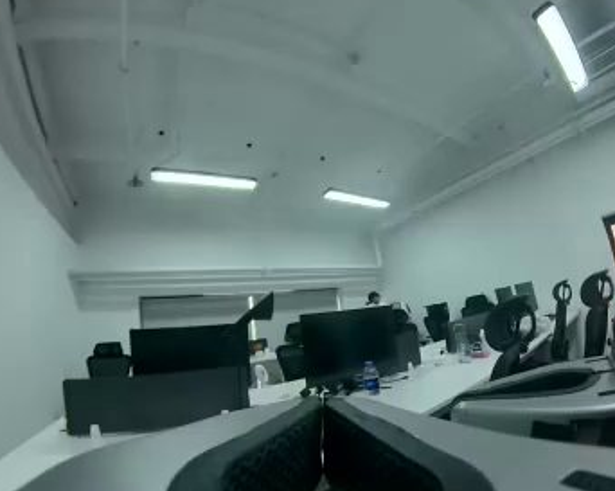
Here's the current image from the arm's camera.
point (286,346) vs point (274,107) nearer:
Point (286,346).
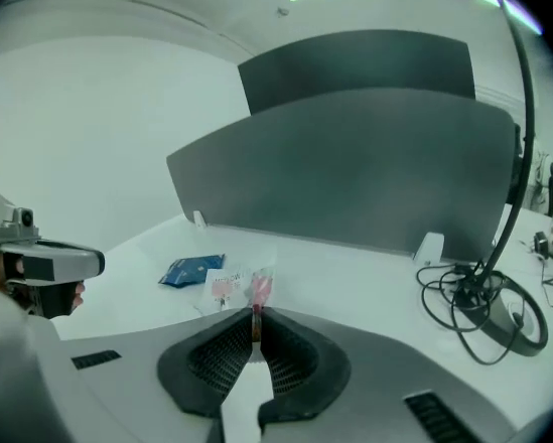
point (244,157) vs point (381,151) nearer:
Point (381,151).
